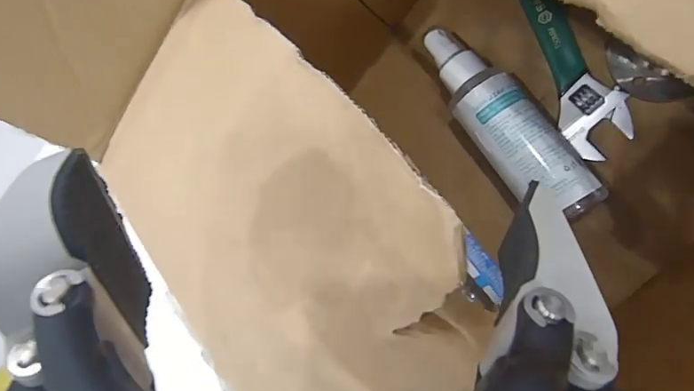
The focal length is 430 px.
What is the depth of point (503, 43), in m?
0.273
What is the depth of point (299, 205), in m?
0.154
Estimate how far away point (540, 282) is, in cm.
8.8
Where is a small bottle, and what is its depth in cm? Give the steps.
Position in the image: (495, 109)
Opposite edges: (430, 29), (579, 215)
Span in pixels = sqrt((579 - 430)^2 + (215 - 29)^2) = 238 px
True span: about 14.7 cm
Distance from the camera = focal length * true span / span in pixels = 430 * 14.7 / 238 = 26.6 cm
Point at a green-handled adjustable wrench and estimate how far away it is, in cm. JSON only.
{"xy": [587, 99], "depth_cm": 24.6}
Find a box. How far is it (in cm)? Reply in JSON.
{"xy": [295, 229], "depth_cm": 15.4}
